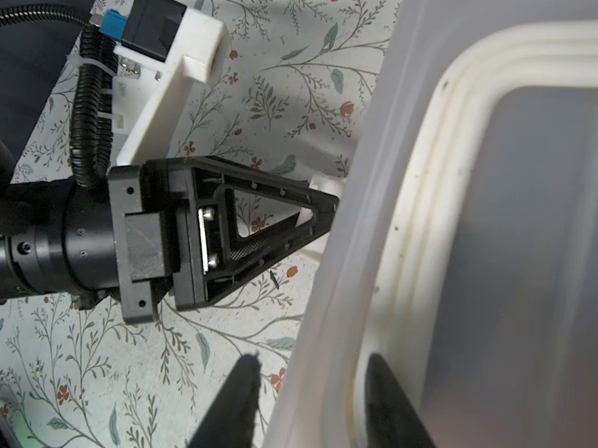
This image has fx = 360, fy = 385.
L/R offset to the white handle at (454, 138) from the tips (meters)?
0.040 m to the right.
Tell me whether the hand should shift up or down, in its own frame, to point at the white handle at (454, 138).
Up.
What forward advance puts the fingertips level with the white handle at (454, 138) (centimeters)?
2.7 cm.
